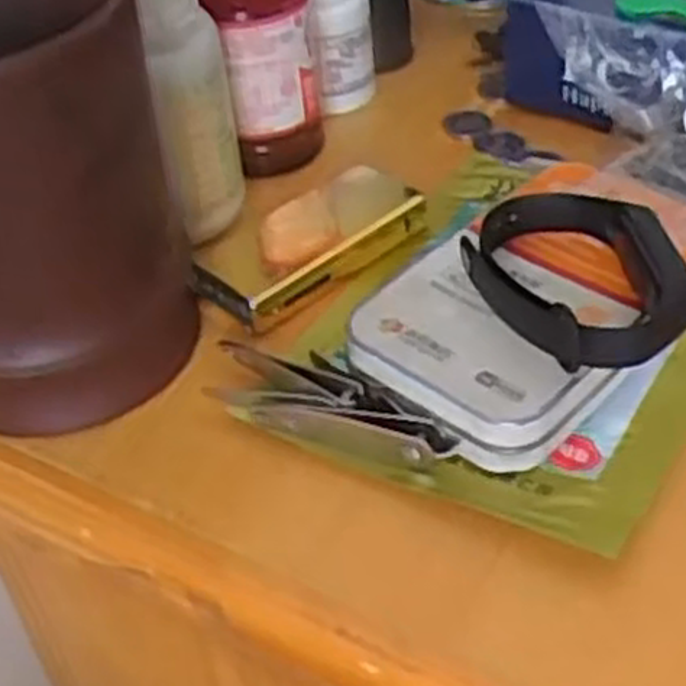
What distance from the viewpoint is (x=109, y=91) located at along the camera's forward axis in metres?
0.269

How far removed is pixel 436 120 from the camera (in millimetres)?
428

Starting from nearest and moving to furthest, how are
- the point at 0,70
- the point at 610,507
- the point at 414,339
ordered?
the point at 0,70, the point at 610,507, the point at 414,339

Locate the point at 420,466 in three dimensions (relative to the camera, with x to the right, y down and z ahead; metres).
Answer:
(0.020, 0.032, 0.292)

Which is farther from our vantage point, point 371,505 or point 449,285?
point 449,285

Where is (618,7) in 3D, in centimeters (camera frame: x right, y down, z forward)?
(9.5, -11.5, 38.0)

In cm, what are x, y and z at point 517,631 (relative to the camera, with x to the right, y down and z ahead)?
(4.0, 6.6, 25.4)

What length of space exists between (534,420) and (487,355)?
0.084ft

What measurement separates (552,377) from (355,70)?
183 mm

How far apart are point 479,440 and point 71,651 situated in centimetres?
19.7

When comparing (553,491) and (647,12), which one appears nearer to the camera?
(553,491)

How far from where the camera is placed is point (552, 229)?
330mm

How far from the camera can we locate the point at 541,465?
11.42 inches

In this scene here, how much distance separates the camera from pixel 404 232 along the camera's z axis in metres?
0.365

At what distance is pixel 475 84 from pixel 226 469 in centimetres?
21.3

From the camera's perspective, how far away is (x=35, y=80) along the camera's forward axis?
0.251 meters

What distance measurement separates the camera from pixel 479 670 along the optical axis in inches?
9.84

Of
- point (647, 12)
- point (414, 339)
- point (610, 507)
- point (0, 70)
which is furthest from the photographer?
point (647, 12)

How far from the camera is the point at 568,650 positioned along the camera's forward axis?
25.0cm

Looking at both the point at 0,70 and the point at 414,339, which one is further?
the point at 414,339

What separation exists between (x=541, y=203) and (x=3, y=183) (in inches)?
5.84

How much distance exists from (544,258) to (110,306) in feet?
0.407

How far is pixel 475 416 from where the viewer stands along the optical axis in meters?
0.280
